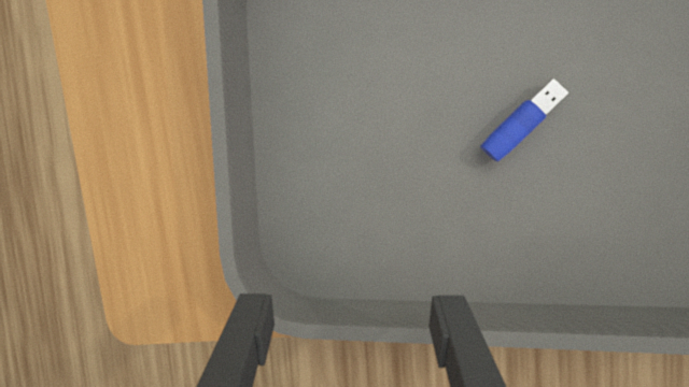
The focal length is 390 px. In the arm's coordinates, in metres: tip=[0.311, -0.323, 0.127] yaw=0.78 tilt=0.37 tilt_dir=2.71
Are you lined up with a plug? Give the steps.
Plug: pixel (522, 120)
Spot straight below the gripper: (367, 261)
Error right in the picture ≈ 0.063 m
Error up in the picture ≈ 0.065 m
Picture right, in the arm's axes = (cos(yaw), sin(yaw)) = (cos(0.78), sin(0.78)) = (0.711, 0.703)
Picture up, in the arm's axes = (-sin(yaw), cos(yaw)) = (-0.703, 0.711)
Move = error right · picture right + error up · picture up = 0.063 · (0.711, 0.703) + 0.065 · (-0.703, 0.711) = (-0.001, 0.091) m
New position = tip + move = (0.311, -0.323) + (-0.001, 0.091) = (0.310, -0.232) m
Distance to move = √((-0.001)² + 0.091²) = 0.091 m
Lined up (within 0.02 m)? 0.091 ≥ 0.02, so no
